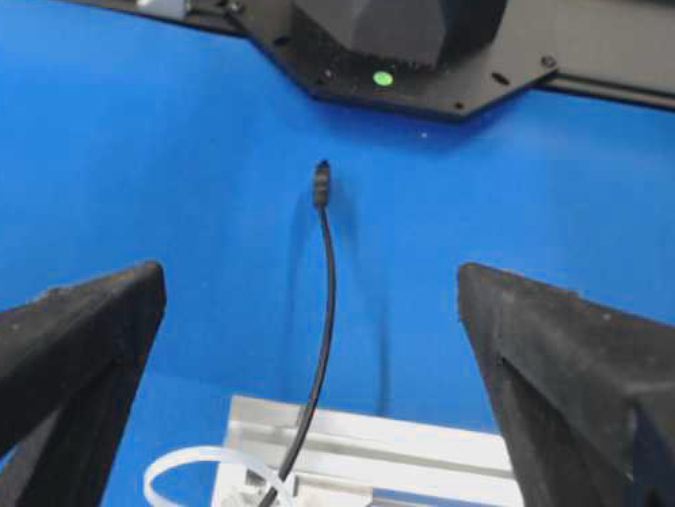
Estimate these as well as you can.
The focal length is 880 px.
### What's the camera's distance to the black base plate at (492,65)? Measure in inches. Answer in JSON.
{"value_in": 20.5}

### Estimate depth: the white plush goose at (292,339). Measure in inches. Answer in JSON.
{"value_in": null}

